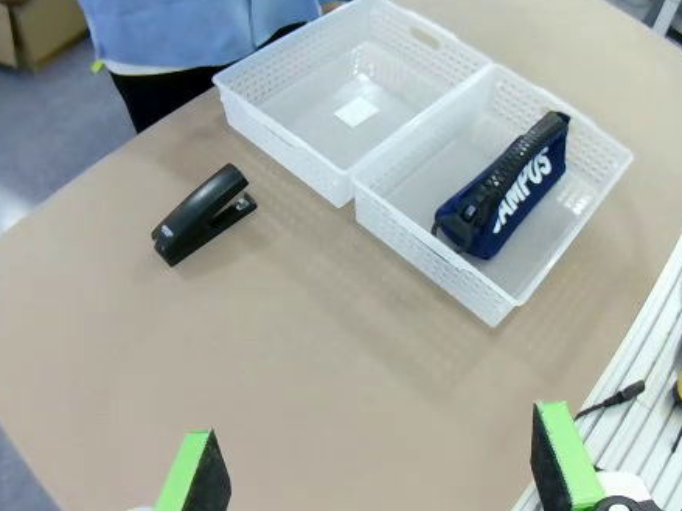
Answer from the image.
Along whichever side is longest, how long is the black stapler at [216, 204]?
(A) 3.0 inches
(B) 4.5 inches
(C) 1.9 inches
(D) 7.0 inches
Answer: (B)
I'd like the distance from the camera to the black stapler at [216, 204].
(A) 22.3 inches
(B) 37.7 inches
Answer: (A)
